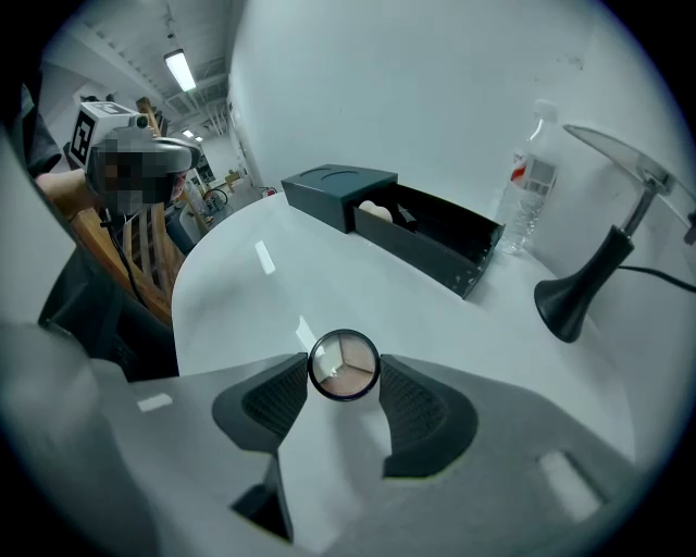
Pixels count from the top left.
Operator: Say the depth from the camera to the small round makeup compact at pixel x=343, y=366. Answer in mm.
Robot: 101 millimetres.
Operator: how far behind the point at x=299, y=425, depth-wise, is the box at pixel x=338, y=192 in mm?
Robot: 138 millimetres.
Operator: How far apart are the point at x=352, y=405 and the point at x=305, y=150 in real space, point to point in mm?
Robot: 992 millimetres.
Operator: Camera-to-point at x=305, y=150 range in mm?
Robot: 717 millimetres.
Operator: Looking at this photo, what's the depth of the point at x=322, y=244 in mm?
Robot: 275 millimetres.
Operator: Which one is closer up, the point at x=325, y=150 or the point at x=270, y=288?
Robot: The point at x=270, y=288.
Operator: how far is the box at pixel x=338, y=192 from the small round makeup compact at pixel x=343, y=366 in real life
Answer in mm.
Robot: 248 millimetres.
